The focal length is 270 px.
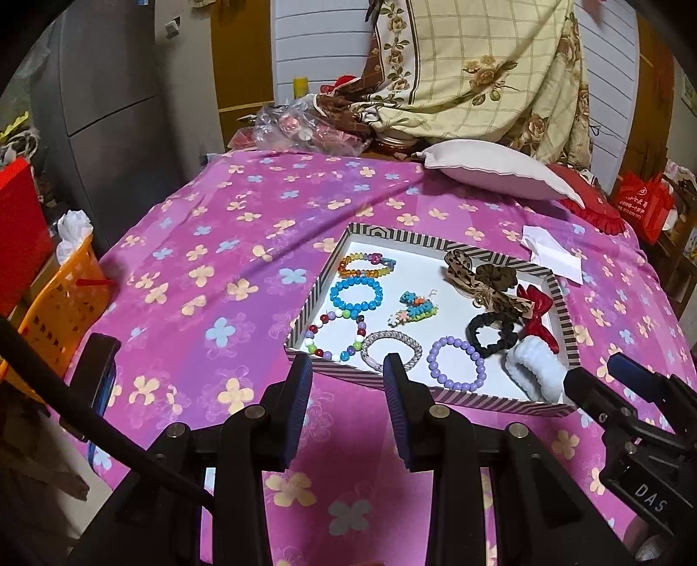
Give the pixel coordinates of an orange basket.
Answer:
[65,305]

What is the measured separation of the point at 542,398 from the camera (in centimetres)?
21.6

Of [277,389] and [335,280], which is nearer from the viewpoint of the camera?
[277,389]

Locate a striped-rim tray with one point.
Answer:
[436, 397]

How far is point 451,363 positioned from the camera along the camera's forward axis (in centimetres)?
27.1

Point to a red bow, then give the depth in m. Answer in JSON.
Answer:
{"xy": [538, 318], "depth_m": 0.288}

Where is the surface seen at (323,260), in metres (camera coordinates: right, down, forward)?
(-0.037, -0.047, 0.390)

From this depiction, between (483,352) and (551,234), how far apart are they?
0.41 m

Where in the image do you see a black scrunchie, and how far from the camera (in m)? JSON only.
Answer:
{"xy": [492, 333], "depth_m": 0.298}

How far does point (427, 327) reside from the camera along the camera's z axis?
1.007 ft

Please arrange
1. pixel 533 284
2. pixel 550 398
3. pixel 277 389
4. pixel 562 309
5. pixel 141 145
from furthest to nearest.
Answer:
pixel 141 145 → pixel 533 284 → pixel 562 309 → pixel 550 398 → pixel 277 389

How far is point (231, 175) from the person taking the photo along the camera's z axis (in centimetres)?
59.6

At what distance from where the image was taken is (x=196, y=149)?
125.7 centimetres

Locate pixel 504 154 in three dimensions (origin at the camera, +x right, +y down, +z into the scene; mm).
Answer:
(362, -322, 489)

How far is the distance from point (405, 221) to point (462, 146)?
0.875ft

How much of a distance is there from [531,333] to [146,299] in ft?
1.74

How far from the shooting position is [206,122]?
3.684ft

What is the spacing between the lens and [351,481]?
19.2 cm

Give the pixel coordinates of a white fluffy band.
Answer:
(534, 370)

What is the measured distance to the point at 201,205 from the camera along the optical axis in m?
0.53

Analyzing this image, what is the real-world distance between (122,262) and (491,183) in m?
0.81

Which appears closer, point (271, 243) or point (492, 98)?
point (271, 243)
